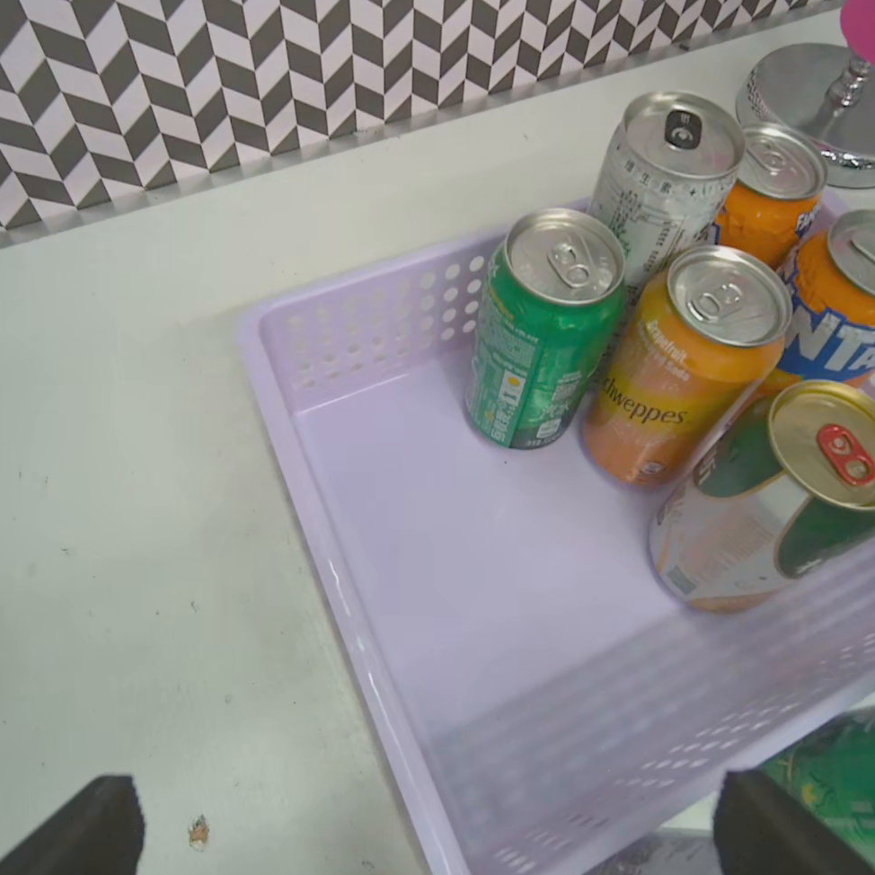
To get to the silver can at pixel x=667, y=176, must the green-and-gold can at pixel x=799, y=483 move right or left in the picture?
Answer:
Left
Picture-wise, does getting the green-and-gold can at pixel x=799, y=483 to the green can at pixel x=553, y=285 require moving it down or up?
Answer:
Up
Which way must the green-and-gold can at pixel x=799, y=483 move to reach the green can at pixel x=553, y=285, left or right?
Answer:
Left
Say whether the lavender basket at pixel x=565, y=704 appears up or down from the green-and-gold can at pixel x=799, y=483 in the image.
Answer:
Down
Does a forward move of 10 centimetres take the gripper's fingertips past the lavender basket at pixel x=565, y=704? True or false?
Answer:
False
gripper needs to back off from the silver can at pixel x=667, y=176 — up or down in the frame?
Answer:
Down
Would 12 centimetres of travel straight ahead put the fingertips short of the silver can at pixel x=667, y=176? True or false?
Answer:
True
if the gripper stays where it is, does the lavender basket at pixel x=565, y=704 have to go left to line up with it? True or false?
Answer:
True
